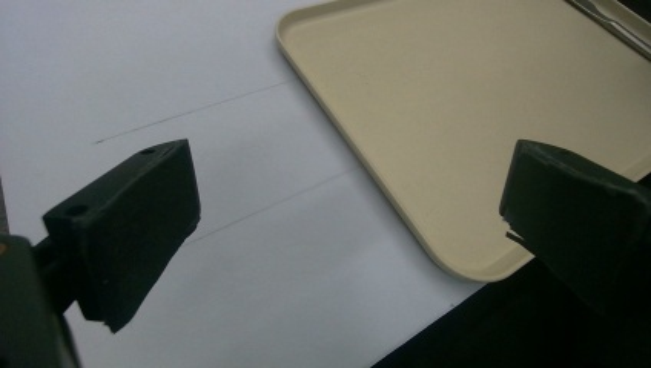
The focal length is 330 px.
The estimated depth of the beige tray located at (461, 98) from the camera is 273mm.
The scene depth at the surface at (378, 304) is 191mm.
The camera sees the pale blue mat located at (154, 75) at a depth of 249mm.
The surface at (161, 114) appears at a camera distance of 234mm.
The surface at (261, 229) sits deeper in the scene than the surface at (627, 266), by 142mm.
